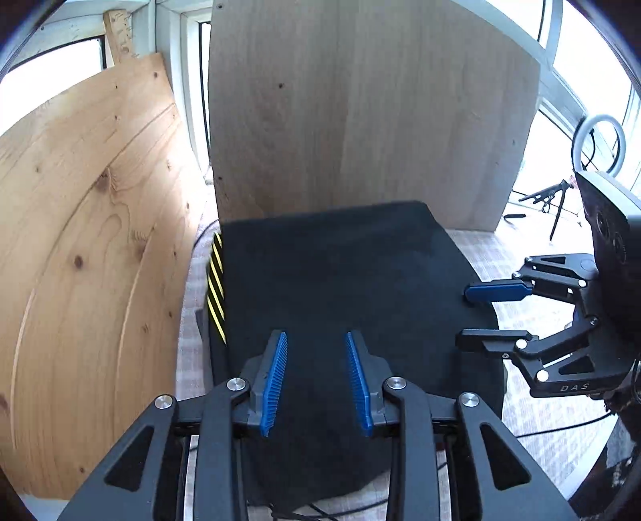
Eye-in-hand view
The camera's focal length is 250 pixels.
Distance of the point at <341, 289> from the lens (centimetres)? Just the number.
20.7
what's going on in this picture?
a gripper with blue-padded fingers is over a black cloth-like sheet on a table, with wooden boards standing around it and another robot gripper on the right.
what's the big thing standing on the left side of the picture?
it's a light wooden panel with visible grain and knots.
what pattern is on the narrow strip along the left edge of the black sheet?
it has diagonal yellow and black stripes.
